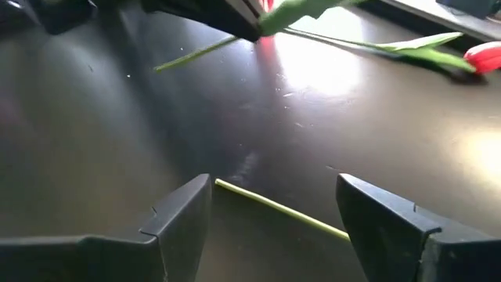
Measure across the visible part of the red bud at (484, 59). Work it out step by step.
True span ~ 3.4 cm
Opposite edges: (481, 44), (487, 72)
Span in the image = sqrt((487 - 481)**2 + (72 - 44)**2) = 29 px
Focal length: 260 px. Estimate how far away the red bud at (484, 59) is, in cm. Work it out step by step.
Depth = focal length * true span / span in the image = 260 * 3.4 / 29 = 30.5 cm
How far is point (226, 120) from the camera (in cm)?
27.6
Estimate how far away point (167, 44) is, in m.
0.375
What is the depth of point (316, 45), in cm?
36.7
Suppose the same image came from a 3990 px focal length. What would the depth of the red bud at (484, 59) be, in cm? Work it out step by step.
Depth = focal length * true span / span in the image = 3990 * 3.4 / 29 = 467.8 cm
